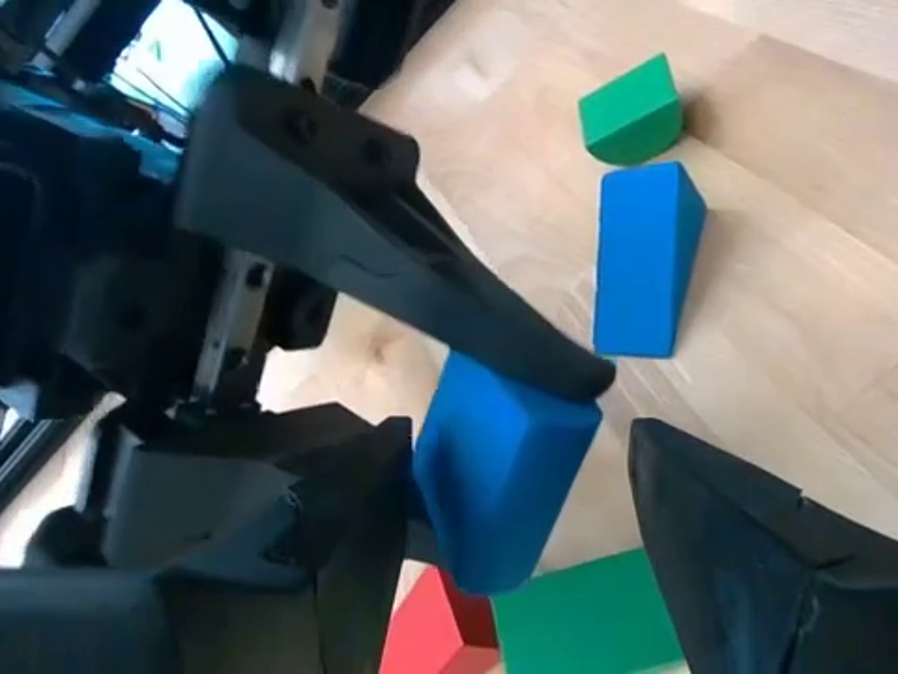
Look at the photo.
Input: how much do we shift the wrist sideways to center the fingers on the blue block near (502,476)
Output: 0.005 meters left
